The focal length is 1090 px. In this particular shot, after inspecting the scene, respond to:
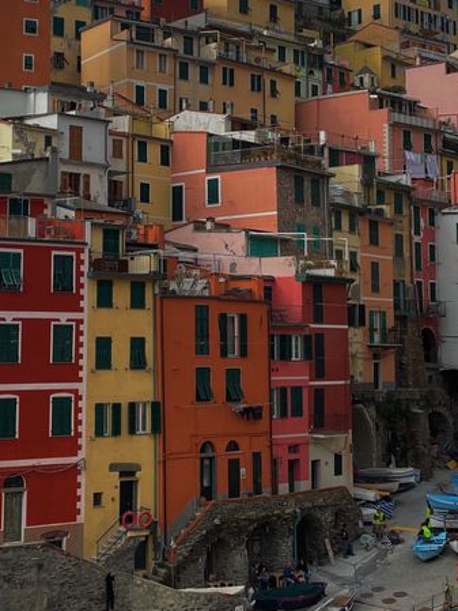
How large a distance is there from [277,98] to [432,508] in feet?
113

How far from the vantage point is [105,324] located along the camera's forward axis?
4007 cm

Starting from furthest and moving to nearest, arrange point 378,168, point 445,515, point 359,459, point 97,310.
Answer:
point 378,168 > point 359,459 > point 445,515 > point 97,310

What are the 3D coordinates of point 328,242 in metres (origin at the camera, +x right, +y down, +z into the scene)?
(5.08, -3.27, 56.76)

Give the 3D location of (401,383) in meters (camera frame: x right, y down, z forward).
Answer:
(9.31, 4.11, 60.79)

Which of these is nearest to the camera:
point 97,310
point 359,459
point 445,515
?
point 97,310

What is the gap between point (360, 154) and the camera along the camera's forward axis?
63071 mm

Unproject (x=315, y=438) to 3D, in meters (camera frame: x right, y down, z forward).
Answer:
(3.63, 5.56, 47.34)

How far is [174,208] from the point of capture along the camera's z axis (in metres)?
60.2

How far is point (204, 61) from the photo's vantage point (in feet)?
230

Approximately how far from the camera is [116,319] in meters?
40.4

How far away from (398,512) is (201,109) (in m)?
30.6

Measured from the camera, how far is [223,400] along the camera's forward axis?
43168 mm

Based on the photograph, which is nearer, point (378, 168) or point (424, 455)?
point (424, 455)

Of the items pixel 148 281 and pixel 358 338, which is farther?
pixel 358 338

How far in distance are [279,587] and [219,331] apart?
31.8 feet

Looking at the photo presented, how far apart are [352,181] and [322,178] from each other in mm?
4244

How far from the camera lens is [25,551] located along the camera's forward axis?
35.8 meters

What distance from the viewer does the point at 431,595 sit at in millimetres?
40953

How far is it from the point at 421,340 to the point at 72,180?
2259 centimetres

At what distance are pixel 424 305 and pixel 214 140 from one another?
16.2 meters

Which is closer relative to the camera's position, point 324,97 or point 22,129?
point 22,129

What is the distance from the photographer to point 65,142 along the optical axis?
54.3 meters
